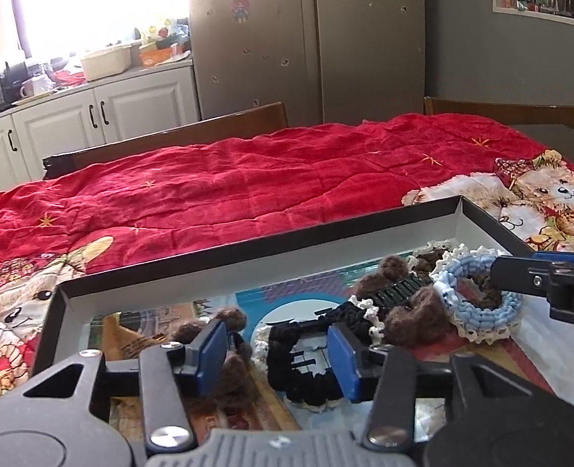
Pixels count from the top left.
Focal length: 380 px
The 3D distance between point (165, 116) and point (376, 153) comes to 134.4 centimeters.
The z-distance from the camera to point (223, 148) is 49.6 centimeters.
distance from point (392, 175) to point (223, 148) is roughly 22.9 centimeters
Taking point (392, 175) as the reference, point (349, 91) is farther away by 93.3 centimeters.
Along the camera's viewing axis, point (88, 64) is 142.3 centimeters out.
